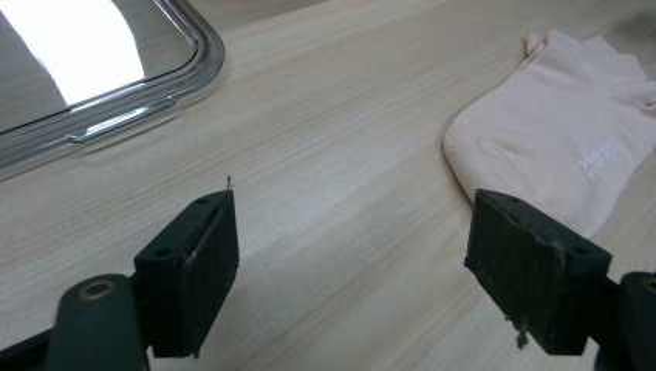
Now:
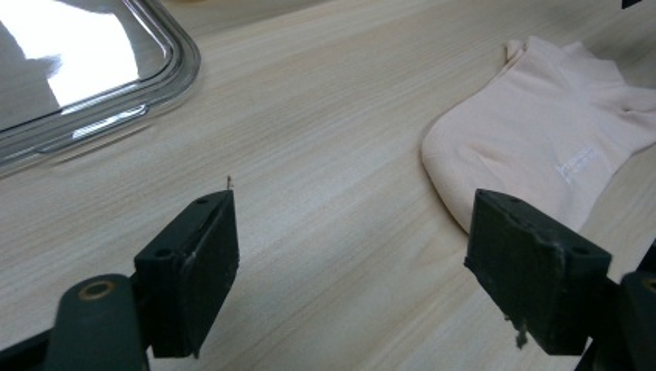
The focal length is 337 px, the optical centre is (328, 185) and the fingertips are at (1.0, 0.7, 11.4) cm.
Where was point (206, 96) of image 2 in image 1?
[231, 88]
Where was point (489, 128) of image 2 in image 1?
[511, 122]
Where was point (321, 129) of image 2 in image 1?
[344, 121]
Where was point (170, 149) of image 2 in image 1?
[198, 139]
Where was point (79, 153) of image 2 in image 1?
[110, 143]
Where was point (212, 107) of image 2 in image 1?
[237, 98]
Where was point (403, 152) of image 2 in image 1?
[425, 145]
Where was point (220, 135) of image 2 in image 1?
[246, 126]
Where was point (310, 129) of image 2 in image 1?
[333, 121]
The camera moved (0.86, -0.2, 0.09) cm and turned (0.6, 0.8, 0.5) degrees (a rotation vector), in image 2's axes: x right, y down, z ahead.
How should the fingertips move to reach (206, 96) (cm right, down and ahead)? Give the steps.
Match in image 1: (231, 88)
Lens distortion: small
Corrected for the turn = (231, 88) rotated by (-0.6, -0.8, -0.5) degrees = (225, 92)
Shift in x = 225 - 206 = 19 px
Pixels from centre = 225 - 328 = -103 px
Depth = (focal length * move right - pixels from centre * move ahead) / shift = (337 * 0.86 - (-103) * 0.09) / 19 = (289.82 - (-9.27)) / 19 = 299.09 / 19 = 15.7 cm
Right of the camera = (x - centre x) * depth / focal length = (206 - 328) * 15.7 / 337 = -5.7 cm
Down from the camera = (y - centre y) * depth / focal length = (96 - 185) * 15.7 / 337 = -4.1 cm
Offset = (right, down, depth) - fingertips = (-5.7, -4.1, 15.7) - (1.0, 0.7, 11.4) = (-6.7, -4.8, 4.3) cm
Would the fingertips close on that exact spot? no
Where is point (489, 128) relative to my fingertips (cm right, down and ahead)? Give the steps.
Match in image 1: (511, 122)
Lens distortion: small
Corrected for the turn = (511, 122) rotated by (-0.6, -0.8, -0.5) degrees = (504, 125)
Shift in x = 504 - 489 = 15 px
Pixels from centre = 504 - 328 = 176 px
Depth = (focal length * move right - pixels from centre * move ahead) / shift = (337 * 0.86 - 176 * 0.09) / 15 = (289.82 - 15.84) / 15 = 273.98 / 15 = 18.3 cm
Right of the camera = (x - centre x) * depth / focal length = (489 - 328) * 18.3 / 337 = 8.7 cm
Down from the camera = (y - centre y) * depth / focal length = (128 - 185) * 18.3 / 337 = -3.1 cm
Offset = (right, down, depth) - fingertips = (8.7, -3.1, 18.3) - (1.0, 0.7, 11.4) = (7.7, -3.8, 6.9) cm
Would the fingertips close on that exact spot? no
